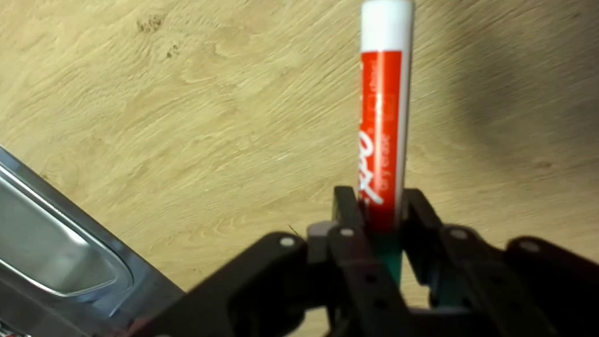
closer one (pixel (152,200), pixel (81,235)):
Pixel (152,200).
depth of the metal sink located at (15,210):
0.667m.
pixel (12,311) distance to camera:
0.906m.
